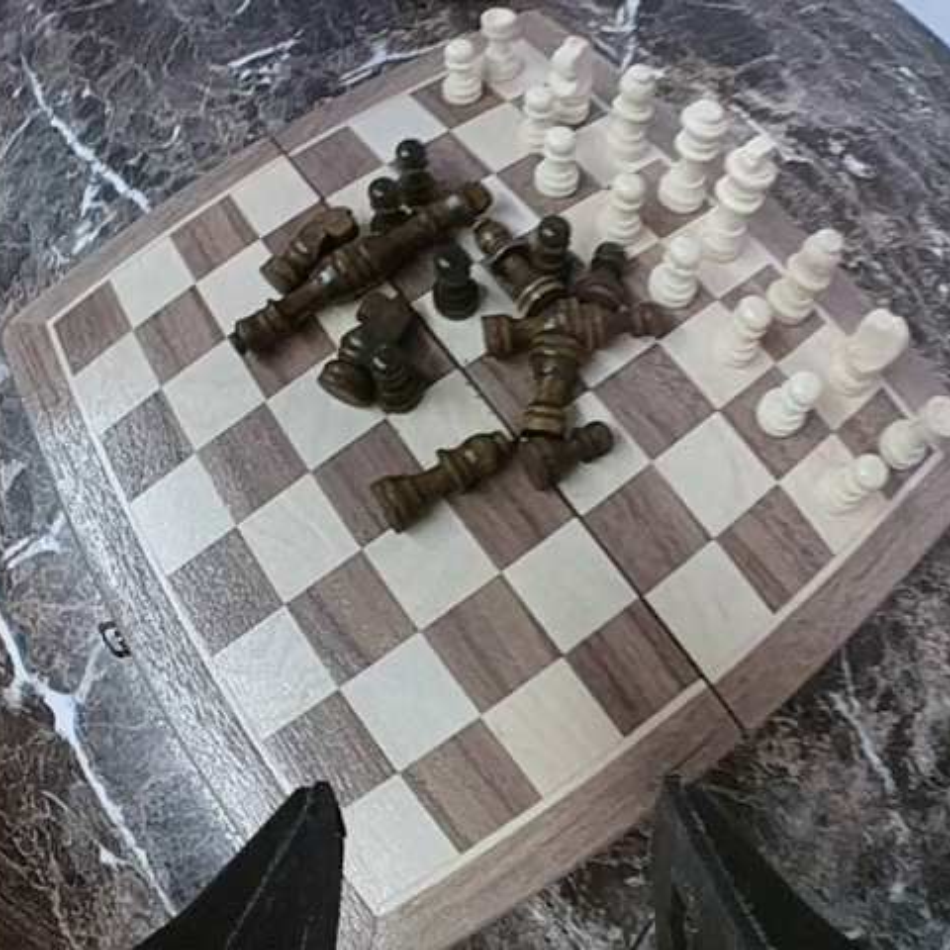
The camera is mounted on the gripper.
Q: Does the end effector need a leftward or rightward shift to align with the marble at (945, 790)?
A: right
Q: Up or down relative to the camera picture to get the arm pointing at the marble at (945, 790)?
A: down
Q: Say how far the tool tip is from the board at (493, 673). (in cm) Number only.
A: 9.8
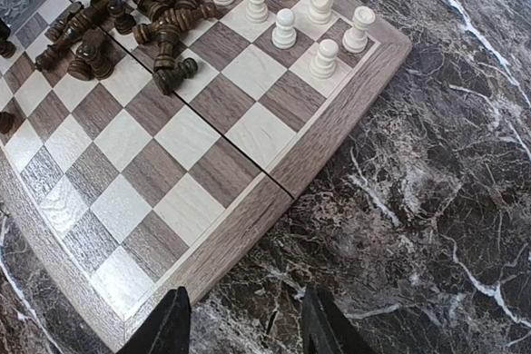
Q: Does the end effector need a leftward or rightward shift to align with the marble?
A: right
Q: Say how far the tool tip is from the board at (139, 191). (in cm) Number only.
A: 10.4
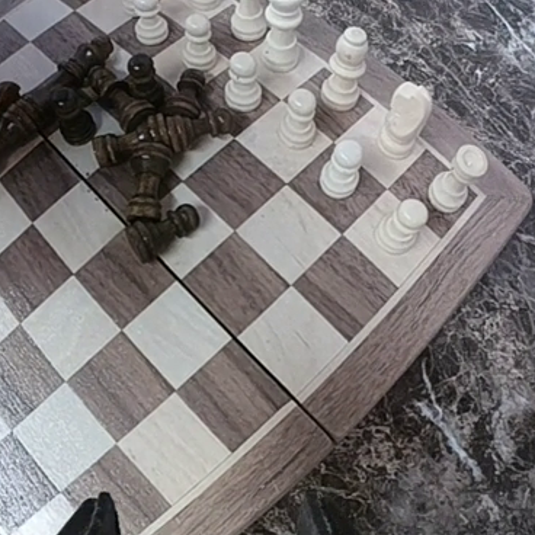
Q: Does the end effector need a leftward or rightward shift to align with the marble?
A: right
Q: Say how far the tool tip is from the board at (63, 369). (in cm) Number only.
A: 10.6
